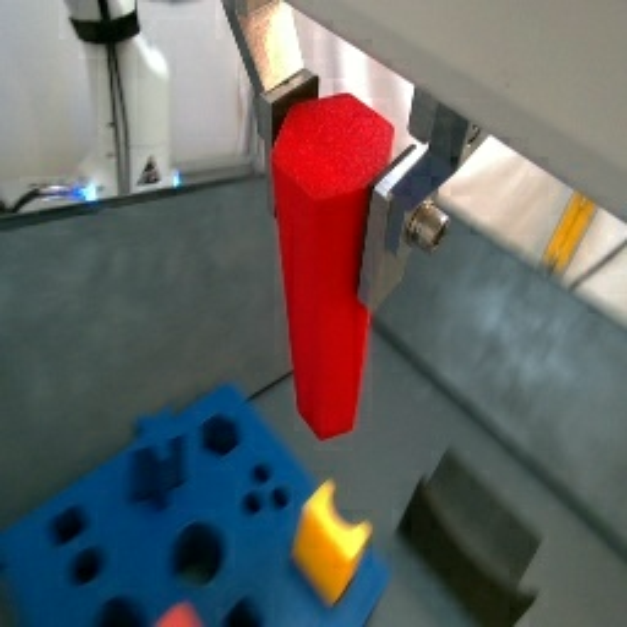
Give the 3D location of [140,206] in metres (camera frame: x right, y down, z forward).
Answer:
(-0.184, -0.092, 0.426)

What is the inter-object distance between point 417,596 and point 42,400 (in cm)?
39.0

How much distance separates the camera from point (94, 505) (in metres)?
0.321

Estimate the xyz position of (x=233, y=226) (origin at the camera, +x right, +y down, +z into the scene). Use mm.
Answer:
(-94, -88, 503)

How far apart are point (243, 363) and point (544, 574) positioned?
399 millimetres

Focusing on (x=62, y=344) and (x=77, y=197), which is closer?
(x=62, y=344)

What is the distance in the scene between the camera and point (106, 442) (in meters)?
0.382

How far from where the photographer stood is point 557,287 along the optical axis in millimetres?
583

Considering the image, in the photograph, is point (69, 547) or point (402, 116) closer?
point (69, 547)

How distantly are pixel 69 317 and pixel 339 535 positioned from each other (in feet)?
0.964

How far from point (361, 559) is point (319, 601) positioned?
0.165ft

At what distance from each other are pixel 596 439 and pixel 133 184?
0.716 meters

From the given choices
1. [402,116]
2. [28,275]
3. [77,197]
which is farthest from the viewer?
[402,116]

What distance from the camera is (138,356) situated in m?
0.409

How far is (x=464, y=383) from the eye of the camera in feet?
1.927

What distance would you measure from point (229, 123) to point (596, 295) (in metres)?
0.900

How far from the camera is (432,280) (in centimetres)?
65.0

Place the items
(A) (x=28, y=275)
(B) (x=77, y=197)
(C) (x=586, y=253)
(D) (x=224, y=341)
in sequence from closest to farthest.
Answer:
(A) (x=28, y=275) < (D) (x=224, y=341) < (B) (x=77, y=197) < (C) (x=586, y=253)

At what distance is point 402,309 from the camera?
654mm

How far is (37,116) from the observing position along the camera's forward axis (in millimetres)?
726

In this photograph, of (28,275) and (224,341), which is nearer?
(28,275)

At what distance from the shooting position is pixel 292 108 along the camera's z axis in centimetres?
13.1

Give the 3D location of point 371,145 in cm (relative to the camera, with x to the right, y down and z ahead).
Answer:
(2.1, -4.1, 12.2)
